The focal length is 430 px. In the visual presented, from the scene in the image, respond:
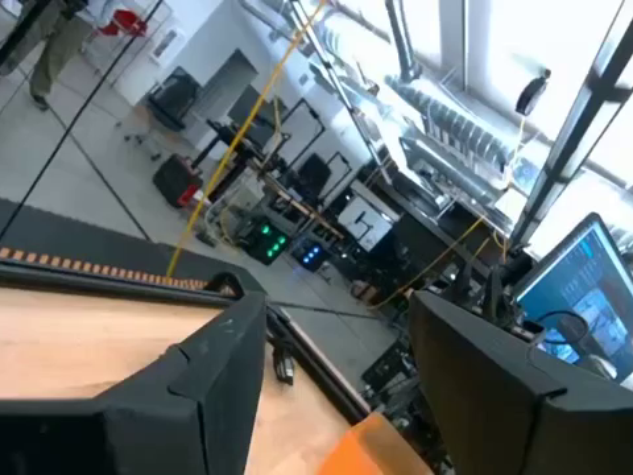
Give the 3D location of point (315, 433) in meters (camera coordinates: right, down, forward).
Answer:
(-0.002, 0.283, 0.612)

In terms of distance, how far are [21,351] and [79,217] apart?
2606mm

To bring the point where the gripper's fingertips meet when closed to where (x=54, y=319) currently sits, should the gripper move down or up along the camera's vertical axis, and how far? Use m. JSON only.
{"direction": "down", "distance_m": 0.056}

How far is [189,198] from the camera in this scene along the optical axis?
4389mm

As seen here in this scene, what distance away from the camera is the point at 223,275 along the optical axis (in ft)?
2.584

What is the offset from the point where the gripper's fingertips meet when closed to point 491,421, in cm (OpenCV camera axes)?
(2.3, 1.0, -4.0)

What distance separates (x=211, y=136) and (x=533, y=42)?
11.022ft

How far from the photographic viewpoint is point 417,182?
515.6 cm

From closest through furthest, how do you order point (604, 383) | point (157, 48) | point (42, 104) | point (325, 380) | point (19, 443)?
point (19, 443)
point (604, 383)
point (325, 380)
point (42, 104)
point (157, 48)

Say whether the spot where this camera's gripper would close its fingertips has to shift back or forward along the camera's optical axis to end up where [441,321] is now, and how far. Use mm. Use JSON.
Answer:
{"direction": "back", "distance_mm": 22}

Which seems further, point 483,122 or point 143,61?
point 143,61

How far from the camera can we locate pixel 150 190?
163.39 inches

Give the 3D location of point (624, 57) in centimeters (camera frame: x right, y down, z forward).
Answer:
(130.8, -76.7, 187.3)

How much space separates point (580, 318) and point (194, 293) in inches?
42.25

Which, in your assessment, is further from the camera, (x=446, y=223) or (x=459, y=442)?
(x=446, y=223)

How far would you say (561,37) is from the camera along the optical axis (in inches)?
121.05

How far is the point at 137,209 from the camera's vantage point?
3.491m

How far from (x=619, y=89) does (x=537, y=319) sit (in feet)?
4.994

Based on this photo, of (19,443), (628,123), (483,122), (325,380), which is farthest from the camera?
(483,122)

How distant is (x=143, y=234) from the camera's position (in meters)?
3.163

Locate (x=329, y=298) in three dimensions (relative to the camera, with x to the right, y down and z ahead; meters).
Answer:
(0.141, 0.737, 5.147)

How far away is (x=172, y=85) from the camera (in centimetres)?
487.9

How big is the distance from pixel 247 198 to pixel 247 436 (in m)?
4.829

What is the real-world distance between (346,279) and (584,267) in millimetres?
4219

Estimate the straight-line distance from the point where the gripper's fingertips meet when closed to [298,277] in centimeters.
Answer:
510.7

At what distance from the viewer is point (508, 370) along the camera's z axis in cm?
6.6

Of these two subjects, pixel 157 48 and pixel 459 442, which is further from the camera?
pixel 157 48
